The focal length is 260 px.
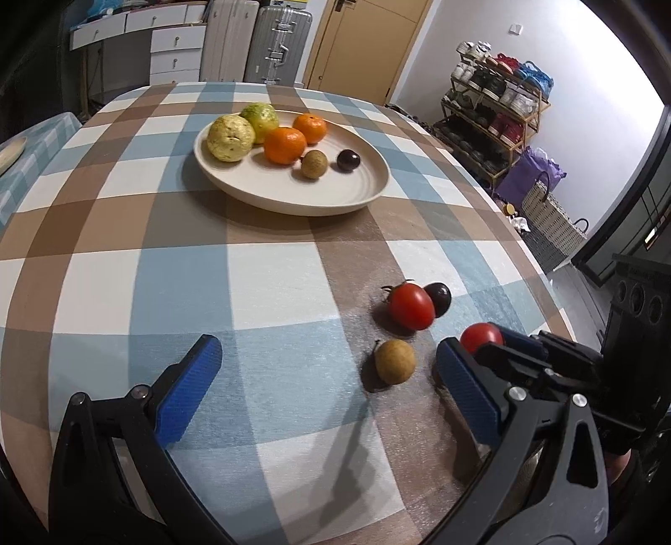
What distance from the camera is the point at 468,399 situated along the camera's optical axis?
0.078 m

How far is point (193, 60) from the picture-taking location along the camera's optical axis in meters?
1.290

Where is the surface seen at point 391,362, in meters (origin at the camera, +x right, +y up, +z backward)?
(0.043, -0.070, -0.167)

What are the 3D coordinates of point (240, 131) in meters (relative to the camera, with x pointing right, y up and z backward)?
(-0.101, 0.150, -0.255)

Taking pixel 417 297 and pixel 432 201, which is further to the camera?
pixel 432 201

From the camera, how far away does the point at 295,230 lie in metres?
0.253

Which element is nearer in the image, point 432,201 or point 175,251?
point 175,251

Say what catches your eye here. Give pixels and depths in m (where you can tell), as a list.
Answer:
- cream plate (360, 193)
- shoe rack (495, 112): 1.501 m
- longan (395, 361): 0.166 m

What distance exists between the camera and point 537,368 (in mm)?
125

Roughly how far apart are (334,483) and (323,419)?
0.158 ft

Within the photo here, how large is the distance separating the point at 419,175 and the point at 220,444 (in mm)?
474

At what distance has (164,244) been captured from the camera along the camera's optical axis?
0.197 m

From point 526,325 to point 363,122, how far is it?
533 mm

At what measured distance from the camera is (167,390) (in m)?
0.065

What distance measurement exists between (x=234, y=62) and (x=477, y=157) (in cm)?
204.1

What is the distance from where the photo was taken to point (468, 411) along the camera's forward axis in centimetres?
7.5

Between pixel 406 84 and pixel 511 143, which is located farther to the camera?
pixel 406 84

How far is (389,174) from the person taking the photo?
310 millimetres
